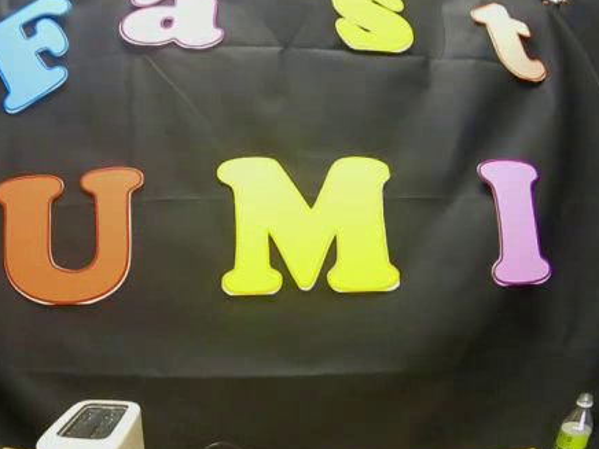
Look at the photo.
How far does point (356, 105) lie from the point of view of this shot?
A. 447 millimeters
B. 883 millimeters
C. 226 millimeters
B. 883 millimeters
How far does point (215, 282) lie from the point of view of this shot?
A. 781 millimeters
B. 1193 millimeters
A. 781 millimeters
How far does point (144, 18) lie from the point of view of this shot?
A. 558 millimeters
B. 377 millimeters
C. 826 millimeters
C. 826 millimeters
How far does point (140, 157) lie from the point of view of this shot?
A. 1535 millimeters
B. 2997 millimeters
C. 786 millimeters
C. 786 millimeters
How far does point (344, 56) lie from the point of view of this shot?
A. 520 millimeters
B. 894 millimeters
B. 894 millimeters
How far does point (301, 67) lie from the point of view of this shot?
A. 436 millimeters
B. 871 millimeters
B. 871 millimeters
